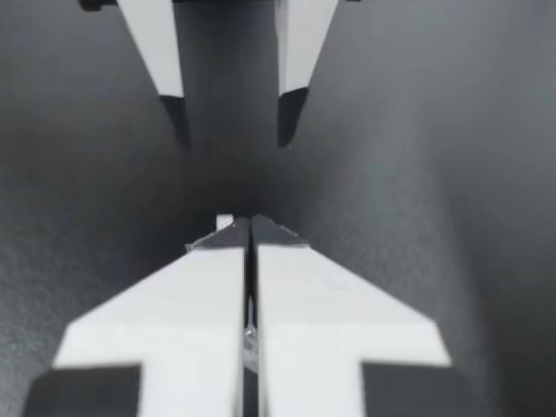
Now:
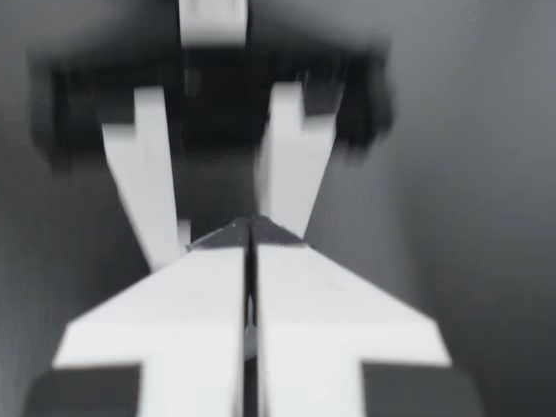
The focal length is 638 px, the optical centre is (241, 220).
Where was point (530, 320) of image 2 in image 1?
out of view
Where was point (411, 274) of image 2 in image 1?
[454, 248]
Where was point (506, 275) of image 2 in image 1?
[551, 247]
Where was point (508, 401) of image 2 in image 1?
out of view
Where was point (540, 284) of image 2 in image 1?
out of view
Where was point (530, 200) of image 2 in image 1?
out of view
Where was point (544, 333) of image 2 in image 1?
out of view
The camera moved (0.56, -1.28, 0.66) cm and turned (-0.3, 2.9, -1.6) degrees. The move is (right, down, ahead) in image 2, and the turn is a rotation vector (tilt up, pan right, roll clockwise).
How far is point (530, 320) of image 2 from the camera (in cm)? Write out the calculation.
Match in image 1: out of view, so can't triangulate
Estimated depth ≈ 32.1 cm
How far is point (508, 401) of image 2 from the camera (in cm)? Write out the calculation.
Match in image 1: out of view, so can't triangulate
Estimated depth ≈ 29.6 cm
